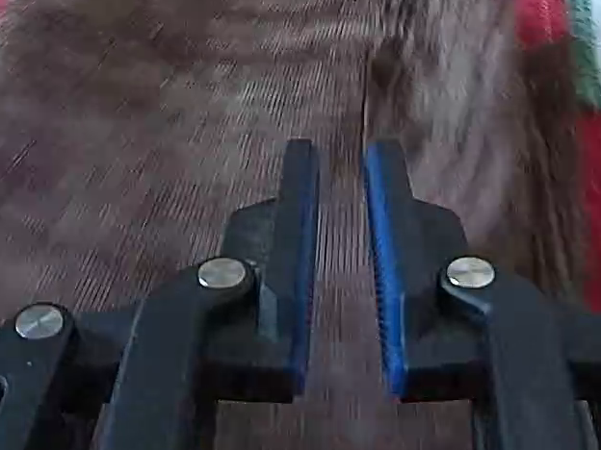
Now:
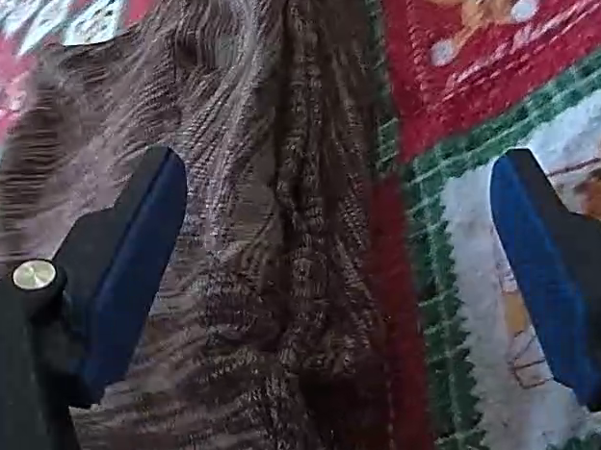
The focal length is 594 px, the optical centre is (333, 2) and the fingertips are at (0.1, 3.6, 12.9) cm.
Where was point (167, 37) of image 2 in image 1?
[356, 44]
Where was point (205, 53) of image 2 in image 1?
[399, 90]
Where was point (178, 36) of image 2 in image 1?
[374, 55]
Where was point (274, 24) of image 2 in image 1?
[517, 131]
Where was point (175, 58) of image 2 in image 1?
[365, 78]
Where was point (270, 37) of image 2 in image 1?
[516, 147]
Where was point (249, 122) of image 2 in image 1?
[498, 241]
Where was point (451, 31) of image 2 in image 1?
out of view
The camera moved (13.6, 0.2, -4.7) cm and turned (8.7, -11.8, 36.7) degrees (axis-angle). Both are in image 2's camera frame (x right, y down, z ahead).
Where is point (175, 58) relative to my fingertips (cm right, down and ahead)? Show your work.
Match in image 1: (365, 78)
Lens distortion: small
Corrected for the turn = (365, 78) rotated by (-8.7, 11.8, -36.7) degrees = (557, 94)
Parallax in x = 557 - 175 = 382 px
Pixels from centre = 557 - 333 = 224 px
Depth = (focal length · move right - pixels from centre · move ahead) / parallax = (594 · 13.6 - 224 · (-4.7)) / 382 = (8078.4 - (-1052.8)) / 382 = 9131.2 / 382 = 23.9 cm
Right of the camera ≈ -6.5 cm
Down from the camera ≈ 2.3 cm
Offset = (right, down, depth) - fingertips = (-6.5, 2.3, 23.9) - (0.1, 3.6, 12.9) = (-6.6, -1.3, 11.0) cm
Between the fingers? no
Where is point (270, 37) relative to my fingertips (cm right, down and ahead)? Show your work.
Match in image 1: (516, 147)
Lens distortion: noticeable, but triangulation still works here
Corrected for the turn = (516, 147) rotated by (-8.7, 11.8, -36.7) degrees = (753, 59)
Parallax in x = 753 - 270 = 483 px
Pixels from centre = 753 - 333 = 420 px
Depth = (focal length · move right - pixels from centre · move ahead) / parallax = (594 · 13.6 - 420 · (-4.7)) / 483 = (8078.4 - (-1974)) / 483 = 10052.4 / 483 = 20.8 cm
Right of the camera = (x - centre x) · depth / focal length = (270 - 333) · 20.8 / 594 = -2.2 cm
Down from the camera = (y - centre y) · depth / focal length = (37 - 2) · 20.8 / 594 = 1.2 cm
Offset = (right, down, depth) - fingertips = (-2.2, 1.2, 20.8) - (0.1, 3.6, 12.9) = (-2.3, -2.4, 7.9) cm
Between the fingers? no
